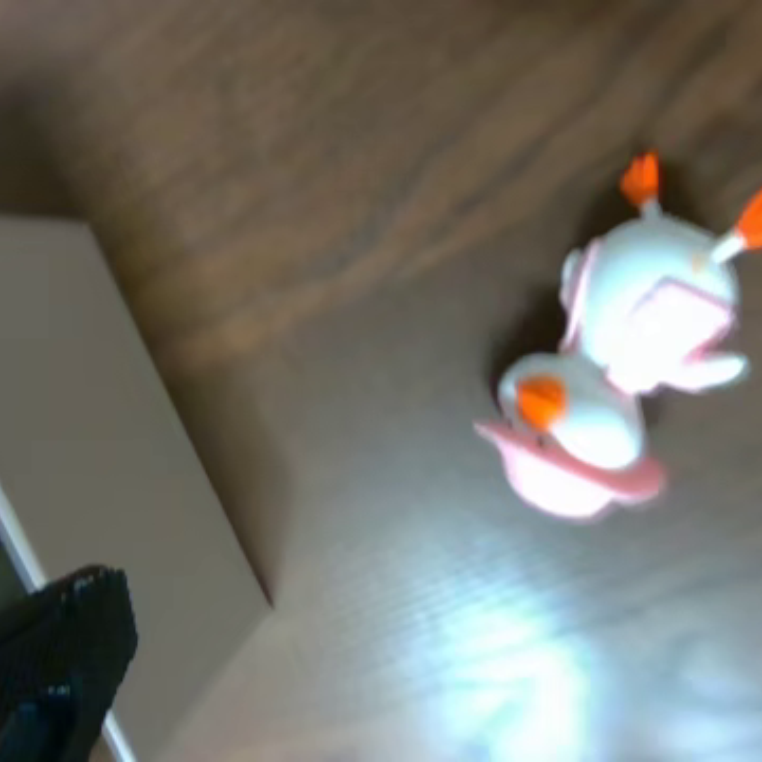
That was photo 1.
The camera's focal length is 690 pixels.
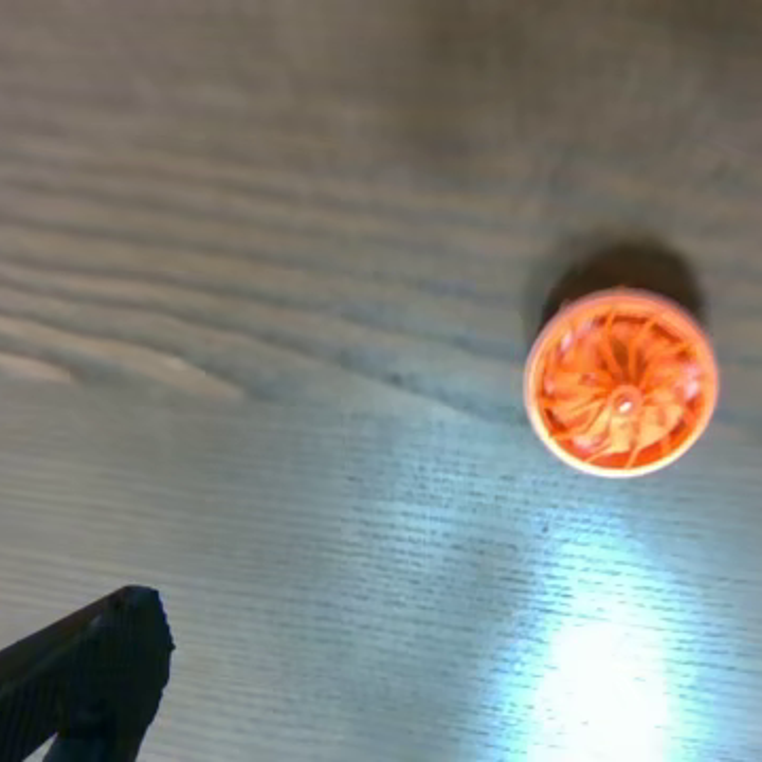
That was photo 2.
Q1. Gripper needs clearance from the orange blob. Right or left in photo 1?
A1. Left

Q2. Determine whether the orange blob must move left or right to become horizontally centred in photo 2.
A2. Left

